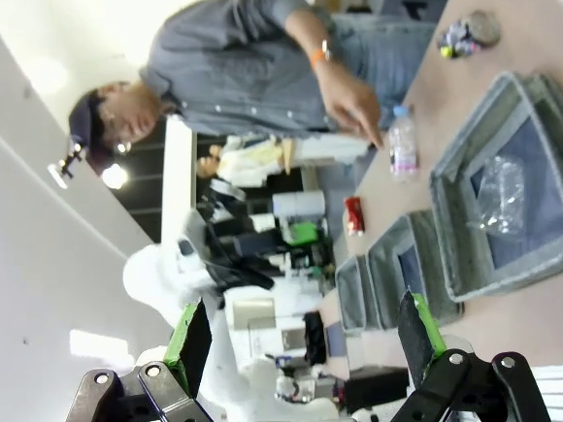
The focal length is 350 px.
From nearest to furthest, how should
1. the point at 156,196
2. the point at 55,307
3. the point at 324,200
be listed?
the point at 55,307 → the point at 324,200 → the point at 156,196

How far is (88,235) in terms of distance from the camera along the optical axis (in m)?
2.752

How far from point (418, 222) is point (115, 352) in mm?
3074

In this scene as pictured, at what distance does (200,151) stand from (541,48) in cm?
729.6

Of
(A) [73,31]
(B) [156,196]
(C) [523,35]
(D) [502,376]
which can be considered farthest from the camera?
(B) [156,196]

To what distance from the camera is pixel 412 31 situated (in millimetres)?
773

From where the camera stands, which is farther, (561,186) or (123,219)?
(123,219)

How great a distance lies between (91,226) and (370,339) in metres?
2.607

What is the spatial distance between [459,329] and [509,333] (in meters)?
0.156

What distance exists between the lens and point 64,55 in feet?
12.999

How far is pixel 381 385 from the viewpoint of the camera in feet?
6.430

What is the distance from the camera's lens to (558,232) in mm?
341

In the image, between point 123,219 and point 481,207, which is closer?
point 481,207

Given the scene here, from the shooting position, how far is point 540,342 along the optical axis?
372mm

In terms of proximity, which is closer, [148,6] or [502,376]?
[502,376]

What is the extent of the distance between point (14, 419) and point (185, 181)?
18.499 ft

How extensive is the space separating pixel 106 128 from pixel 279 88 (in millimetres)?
449

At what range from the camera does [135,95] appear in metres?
0.830

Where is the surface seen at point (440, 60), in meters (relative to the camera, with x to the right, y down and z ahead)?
(0.301, -0.284, 0.589)

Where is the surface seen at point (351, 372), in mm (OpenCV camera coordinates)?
(443, 1003, 2047)

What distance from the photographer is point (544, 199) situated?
1.198 feet

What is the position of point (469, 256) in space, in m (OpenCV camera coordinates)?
(0.307, 0.074, 0.525)

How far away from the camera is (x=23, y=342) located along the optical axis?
1622mm
